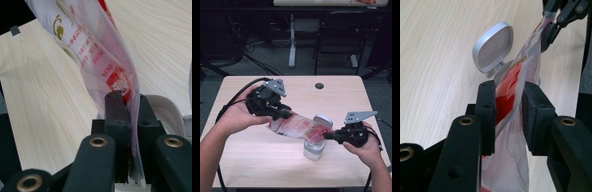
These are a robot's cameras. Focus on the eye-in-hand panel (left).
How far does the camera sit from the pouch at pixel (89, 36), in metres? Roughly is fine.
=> Roughly 0.12 metres.
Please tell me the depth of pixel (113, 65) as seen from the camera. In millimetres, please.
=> Roughly 117 millimetres.
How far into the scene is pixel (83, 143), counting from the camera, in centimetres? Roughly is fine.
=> 7 centimetres, roughly.
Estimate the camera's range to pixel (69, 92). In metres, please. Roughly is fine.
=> Pixel (69, 92) sits about 0.37 metres away.
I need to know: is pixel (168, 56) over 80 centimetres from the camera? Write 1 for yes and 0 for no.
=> 0
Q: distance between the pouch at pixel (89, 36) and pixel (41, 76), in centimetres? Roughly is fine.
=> Roughly 30 centimetres in a straight line.
